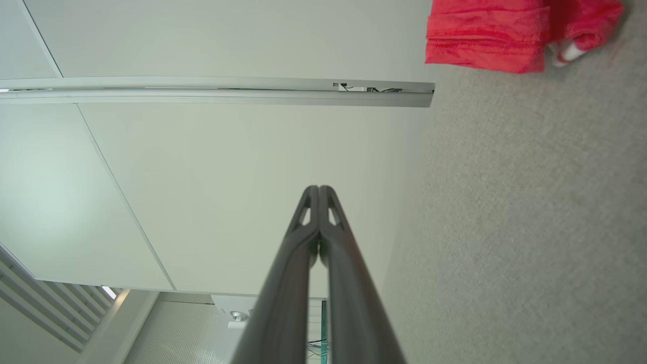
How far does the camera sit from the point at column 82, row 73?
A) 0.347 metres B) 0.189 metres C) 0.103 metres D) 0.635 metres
D
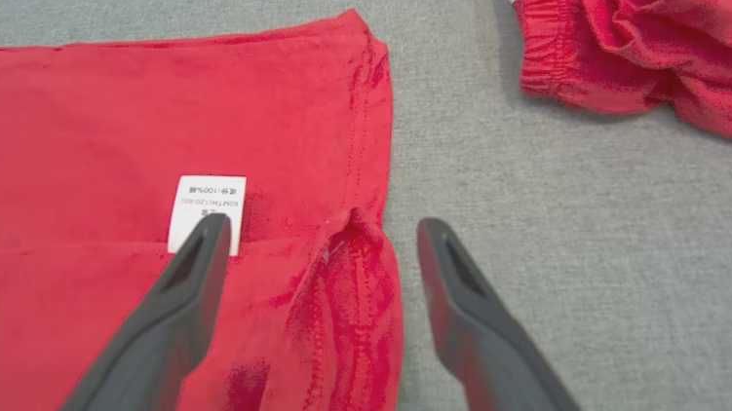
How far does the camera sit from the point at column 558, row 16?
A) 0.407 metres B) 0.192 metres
B
